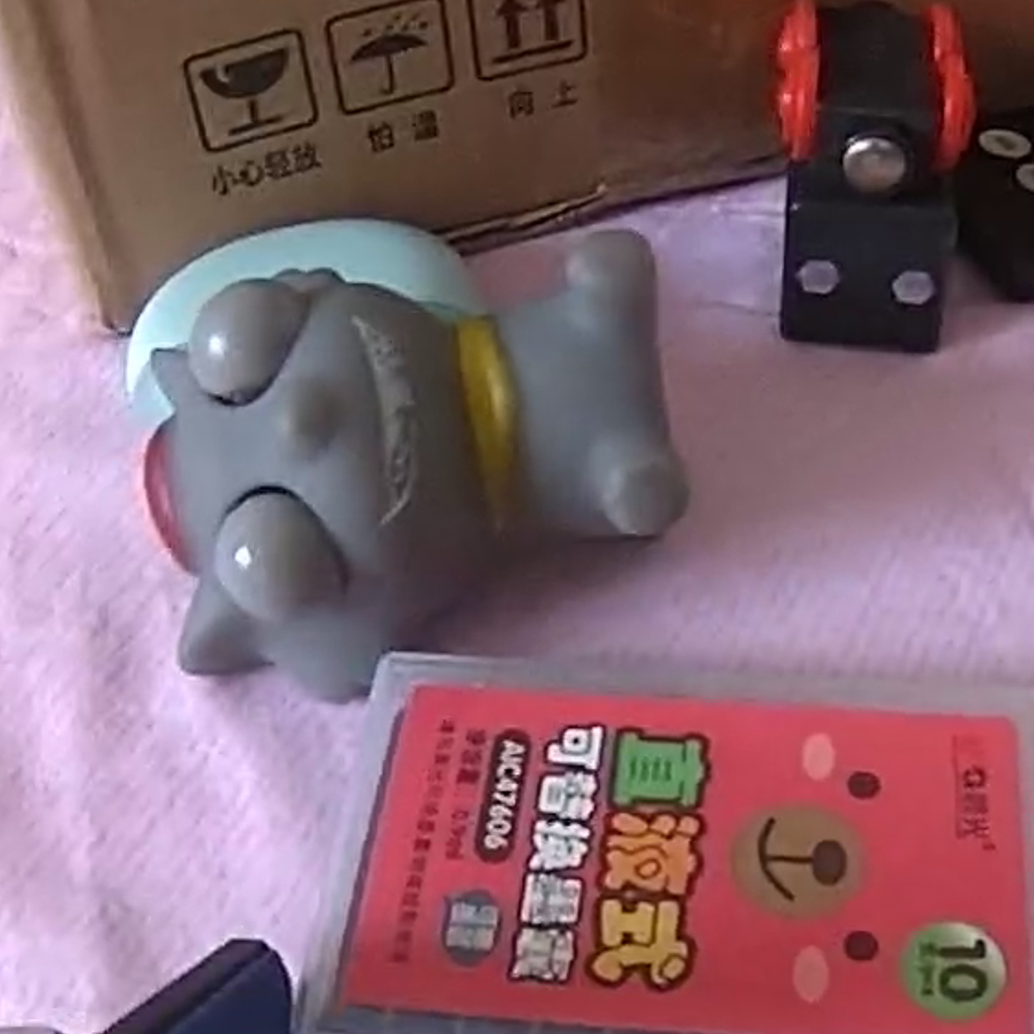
Sliding the cardboard box seen at column 516, row 35 over to the grey toy would move it in the image in this vertical direction: down.
Horizontal centring requires the red label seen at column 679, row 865 to move toward the left.
For the red label to get to the cardboard box seen at column 516, row 35, it must be dragged across the image to the left.
The vertical direction in the picture that takes the grey toy to the red label is down.
With respect to the grey toy, the red label is positioned to the right in the frame.
